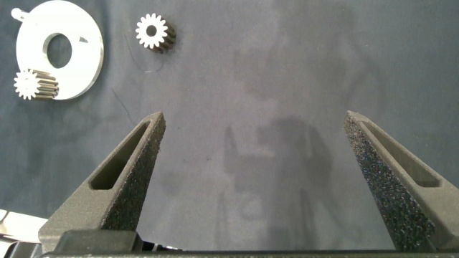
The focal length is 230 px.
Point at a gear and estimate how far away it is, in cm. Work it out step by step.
Position in the image: (155, 31)
Edges: (144, 46), (166, 22)
Apparent size = √((166 - 144)² + (46 - 22)²) = 33 px
True size ≈ 4.0 cm
Depth = focal length × true size / apparent size = 230 × 4.0 / 33 = 27.9 cm
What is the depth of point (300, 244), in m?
0.287
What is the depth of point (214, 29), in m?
0.294
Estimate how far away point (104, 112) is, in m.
0.329
